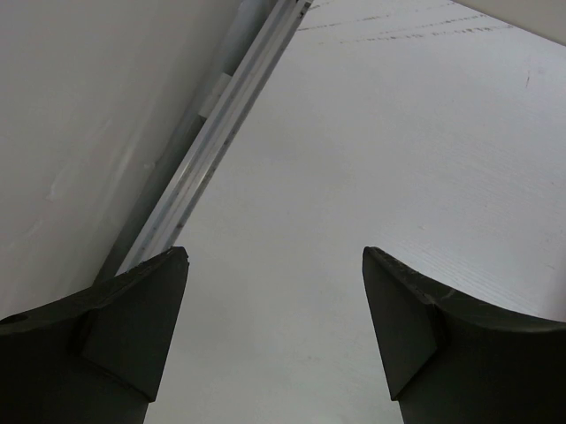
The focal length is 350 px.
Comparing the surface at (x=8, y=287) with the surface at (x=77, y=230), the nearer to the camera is the surface at (x=8, y=287).
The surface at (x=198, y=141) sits 18 in from the camera.
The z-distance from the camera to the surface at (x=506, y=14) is 17 in.
